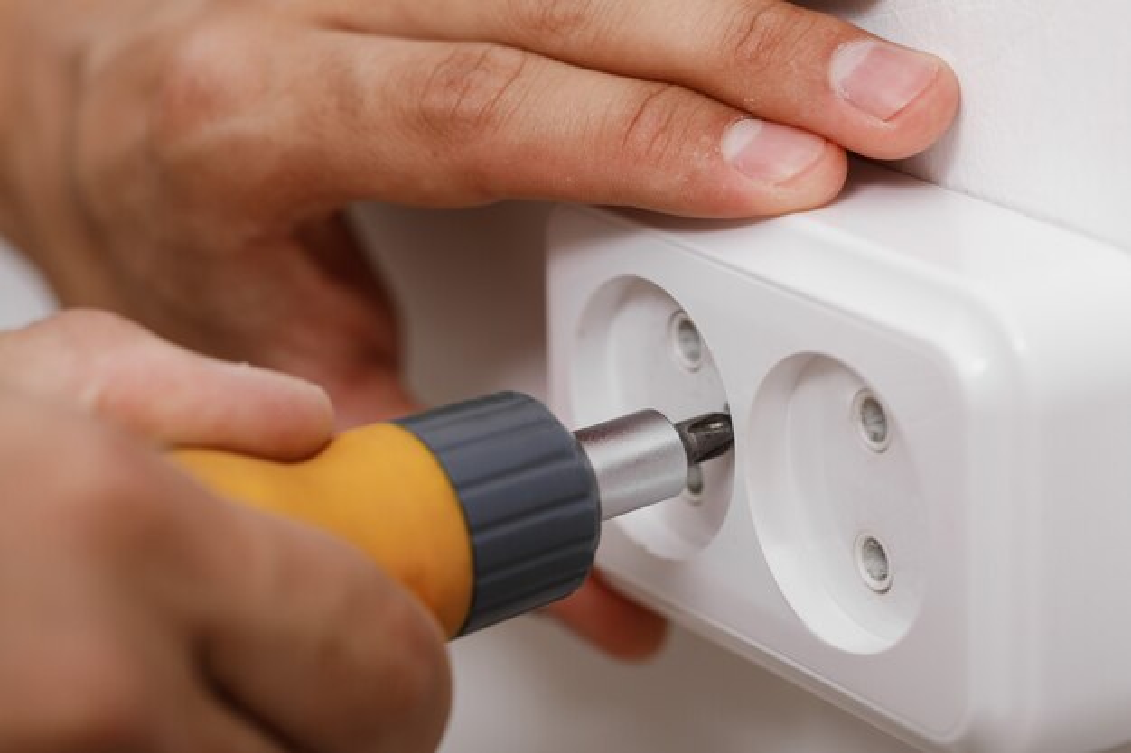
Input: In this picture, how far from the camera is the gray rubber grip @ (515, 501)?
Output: approximately 369 millimeters
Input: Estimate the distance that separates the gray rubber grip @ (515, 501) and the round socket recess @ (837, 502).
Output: approximately 56 millimeters
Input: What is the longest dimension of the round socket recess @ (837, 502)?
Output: approximately 45 millimeters
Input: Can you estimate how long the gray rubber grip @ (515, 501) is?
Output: approximately 29 millimeters
